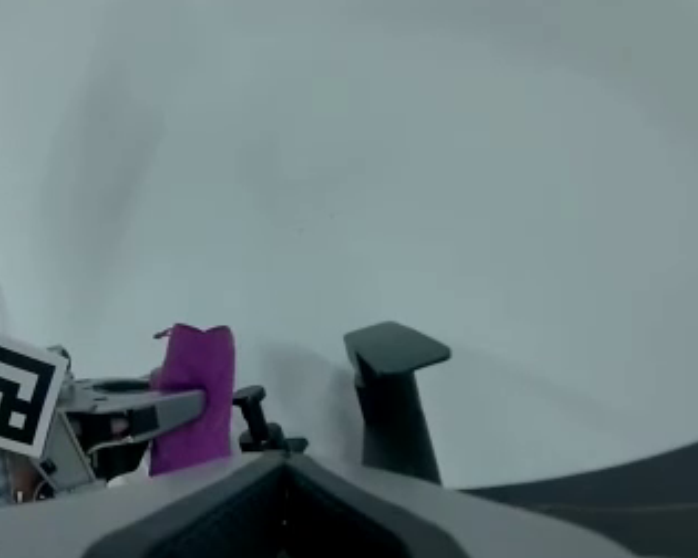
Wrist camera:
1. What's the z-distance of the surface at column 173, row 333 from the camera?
24.8 cm
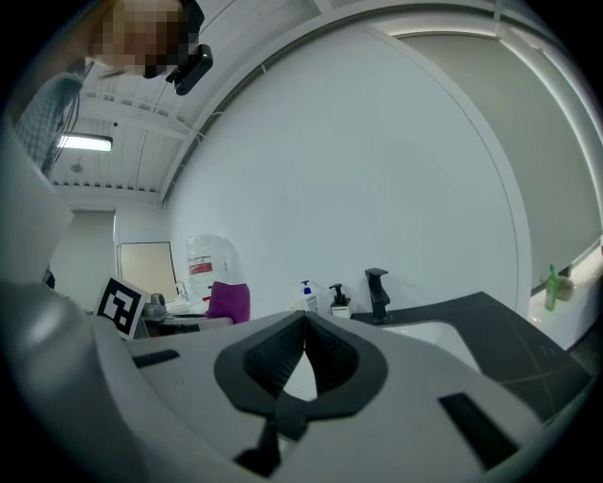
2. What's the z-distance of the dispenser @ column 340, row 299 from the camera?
54.7 cm
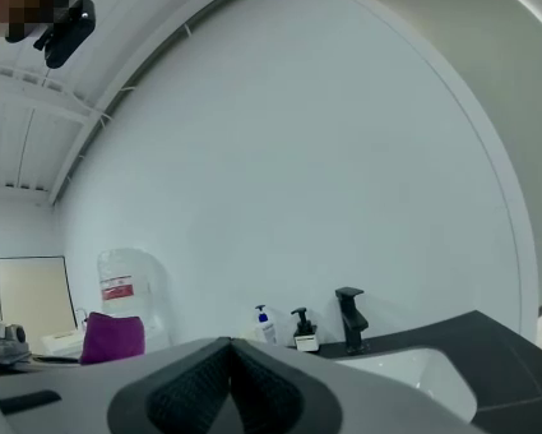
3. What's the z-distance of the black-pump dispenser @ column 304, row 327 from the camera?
58.5 cm
